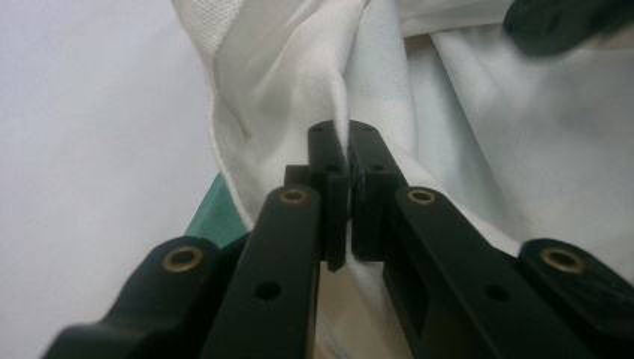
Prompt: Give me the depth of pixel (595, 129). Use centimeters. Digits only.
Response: 15.5

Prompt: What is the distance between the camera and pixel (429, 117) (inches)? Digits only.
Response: 6.2

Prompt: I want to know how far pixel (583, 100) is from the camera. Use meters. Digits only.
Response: 0.159

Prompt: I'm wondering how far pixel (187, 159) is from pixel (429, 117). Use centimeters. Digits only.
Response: 12.1

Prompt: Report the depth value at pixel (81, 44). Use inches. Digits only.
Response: 7.4

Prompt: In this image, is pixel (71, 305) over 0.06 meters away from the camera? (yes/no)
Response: Yes

